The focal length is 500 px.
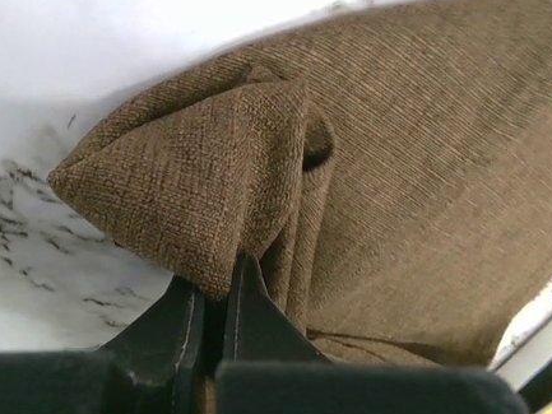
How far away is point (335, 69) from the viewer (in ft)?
0.44

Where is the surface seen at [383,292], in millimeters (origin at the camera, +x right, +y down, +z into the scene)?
(42, 34, 200)

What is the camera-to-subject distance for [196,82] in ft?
0.39

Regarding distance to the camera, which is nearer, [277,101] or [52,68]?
[52,68]

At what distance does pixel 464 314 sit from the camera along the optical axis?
0.791ft

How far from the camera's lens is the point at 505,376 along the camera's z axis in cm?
33.3

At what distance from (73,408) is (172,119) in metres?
0.09

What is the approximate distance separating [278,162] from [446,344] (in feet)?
0.56

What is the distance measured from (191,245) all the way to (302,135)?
4.1 cm

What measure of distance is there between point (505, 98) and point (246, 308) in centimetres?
12.0

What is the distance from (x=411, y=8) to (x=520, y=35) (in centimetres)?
4.5

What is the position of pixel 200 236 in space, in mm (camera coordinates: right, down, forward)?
(-18, 7, 115)

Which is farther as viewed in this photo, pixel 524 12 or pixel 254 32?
pixel 524 12

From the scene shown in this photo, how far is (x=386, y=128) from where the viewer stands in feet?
0.50

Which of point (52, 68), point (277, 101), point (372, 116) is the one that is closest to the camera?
point (52, 68)

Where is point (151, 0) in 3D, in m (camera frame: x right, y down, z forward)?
(-0.027, -0.045, 0.106)

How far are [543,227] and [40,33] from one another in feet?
0.71

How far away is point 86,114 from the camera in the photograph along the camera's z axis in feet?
0.37

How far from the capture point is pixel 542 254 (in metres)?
0.24

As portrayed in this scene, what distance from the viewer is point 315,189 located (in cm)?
14.6

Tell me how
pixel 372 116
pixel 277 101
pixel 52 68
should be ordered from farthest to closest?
pixel 372 116
pixel 277 101
pixel 52 68

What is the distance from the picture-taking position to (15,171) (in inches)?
4.47

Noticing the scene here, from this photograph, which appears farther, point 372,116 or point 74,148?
point 372,116
